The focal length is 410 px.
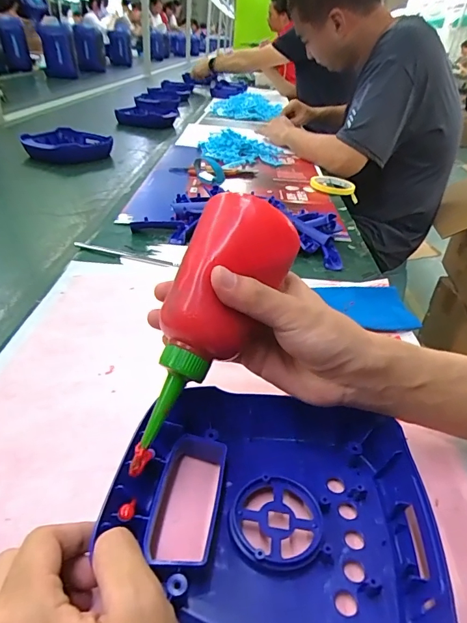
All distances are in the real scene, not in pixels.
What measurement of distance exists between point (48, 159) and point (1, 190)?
0.241 metres

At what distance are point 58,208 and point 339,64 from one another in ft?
2.947

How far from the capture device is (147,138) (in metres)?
1.195

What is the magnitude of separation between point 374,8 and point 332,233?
2.633 feet

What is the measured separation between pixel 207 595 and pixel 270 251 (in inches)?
7.66

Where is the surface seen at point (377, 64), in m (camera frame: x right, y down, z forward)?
(0.326, -0.559, 0.932)

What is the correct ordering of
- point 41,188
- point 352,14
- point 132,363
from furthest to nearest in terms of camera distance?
1. point 352,14
2. point 41,188
3. point 132,363

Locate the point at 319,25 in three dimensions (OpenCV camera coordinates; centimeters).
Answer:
(21.8, -73.0, 105.1)

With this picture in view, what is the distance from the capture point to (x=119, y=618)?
0.508 ft

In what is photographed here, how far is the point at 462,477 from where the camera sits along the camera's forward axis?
294 mm

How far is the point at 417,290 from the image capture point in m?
2.289

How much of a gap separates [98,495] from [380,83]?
999 millimetres

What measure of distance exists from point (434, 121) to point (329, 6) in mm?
384

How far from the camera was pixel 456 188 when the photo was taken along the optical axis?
1.349 m

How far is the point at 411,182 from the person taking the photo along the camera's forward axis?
43.72 inches

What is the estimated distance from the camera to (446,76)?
991 millimetres

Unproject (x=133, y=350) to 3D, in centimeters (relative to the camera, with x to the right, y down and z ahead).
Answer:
(-9.4, 3.6, 38.7)

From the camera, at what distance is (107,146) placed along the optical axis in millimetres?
1006

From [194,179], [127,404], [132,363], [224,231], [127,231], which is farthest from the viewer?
[194,179]

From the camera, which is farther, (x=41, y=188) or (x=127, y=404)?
(x=41, y=188)

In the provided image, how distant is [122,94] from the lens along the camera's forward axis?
216.6 centimetres

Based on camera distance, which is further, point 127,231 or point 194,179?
point 194,179

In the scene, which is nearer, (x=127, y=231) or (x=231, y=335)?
(x=231, y=335)
